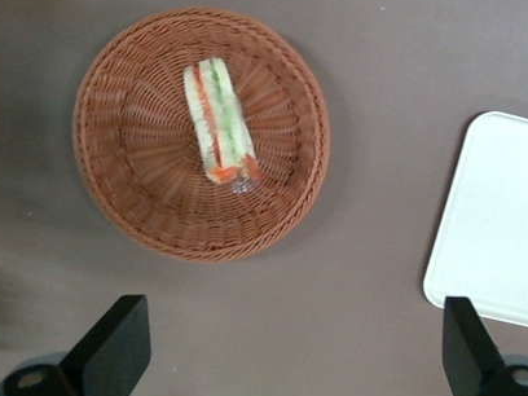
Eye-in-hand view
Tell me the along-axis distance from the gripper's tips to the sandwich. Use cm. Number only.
37.4
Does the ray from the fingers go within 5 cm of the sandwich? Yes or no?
no
